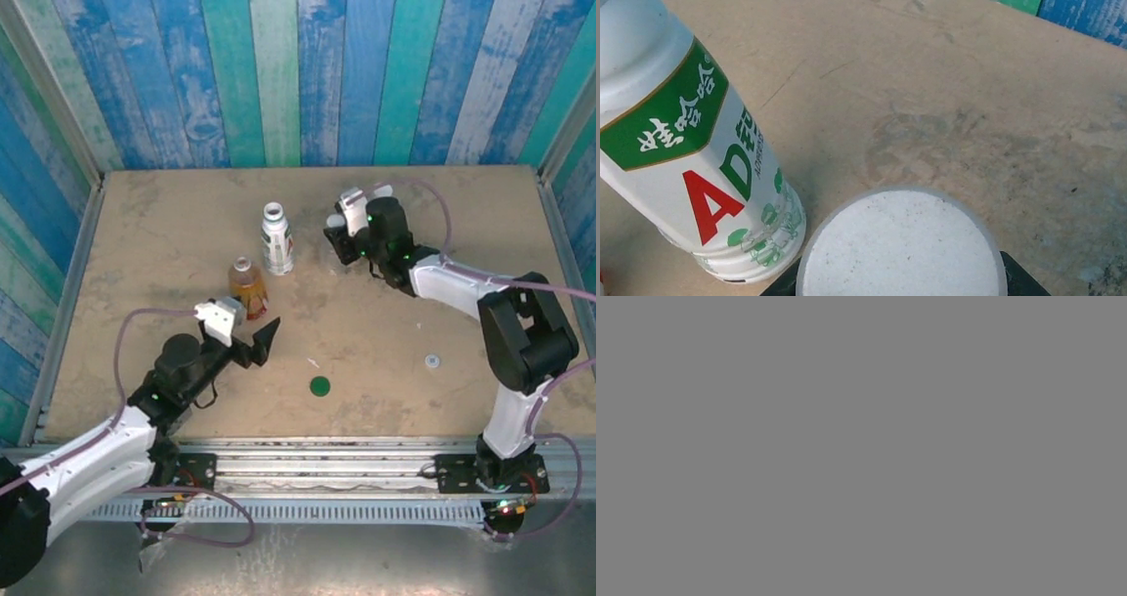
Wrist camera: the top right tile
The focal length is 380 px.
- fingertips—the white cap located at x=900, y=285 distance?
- About 2.7 centimeters straight-line.
